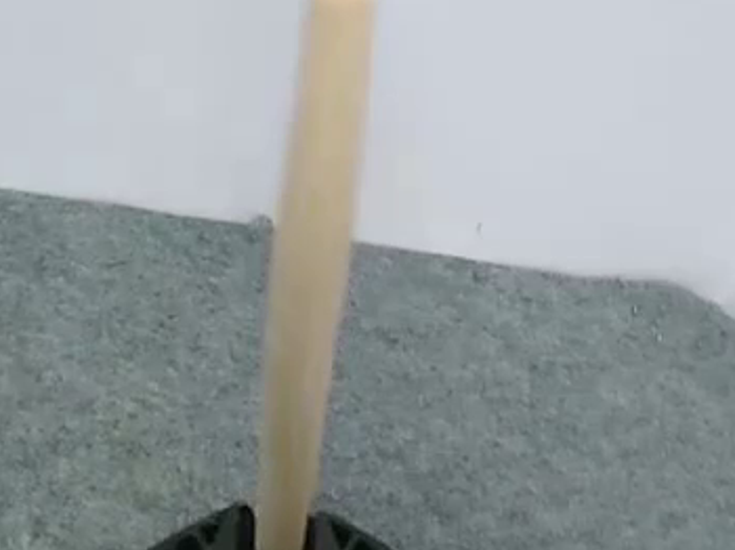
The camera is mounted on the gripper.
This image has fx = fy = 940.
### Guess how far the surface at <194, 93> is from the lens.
452 millimeters

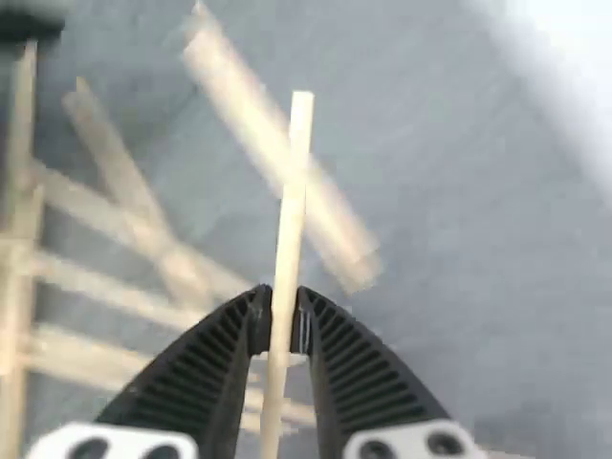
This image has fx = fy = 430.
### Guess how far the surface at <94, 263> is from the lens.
232 millimeters

